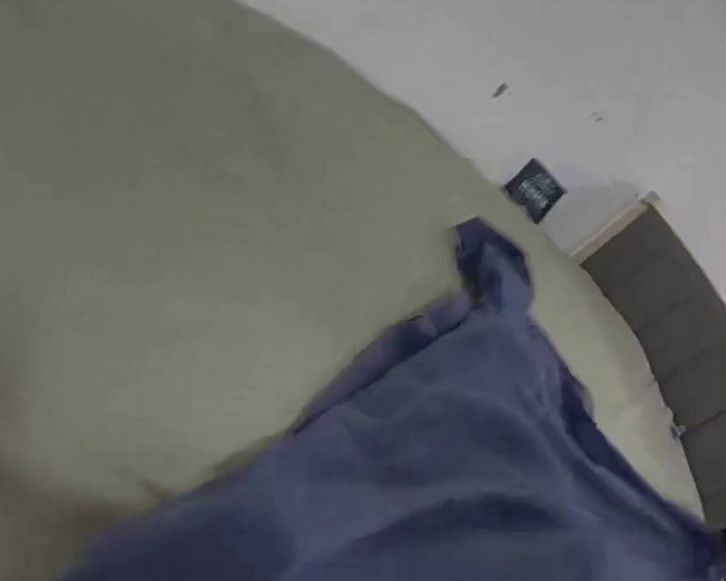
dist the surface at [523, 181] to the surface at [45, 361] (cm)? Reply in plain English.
The direct distance between the surface at [523, 181] and the surface at [45, 361] works out to 137.3 cm.

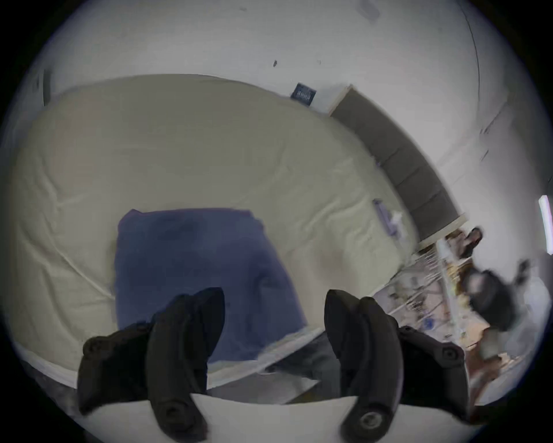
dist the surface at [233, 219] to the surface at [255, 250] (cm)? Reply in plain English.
The direct distance between the surface at [233, 219] and the surface at [255, 250] works out to 5.8 cm.

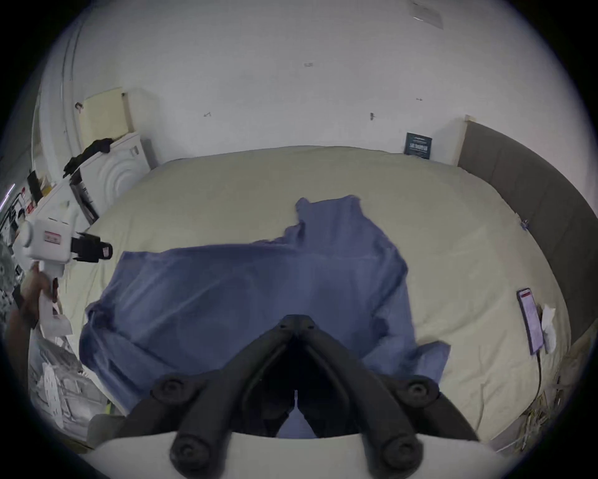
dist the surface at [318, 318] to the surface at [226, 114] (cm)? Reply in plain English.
The direct distance between the surface at [318, 318] and the surface at [226, 114] works out to 114.8 cm.

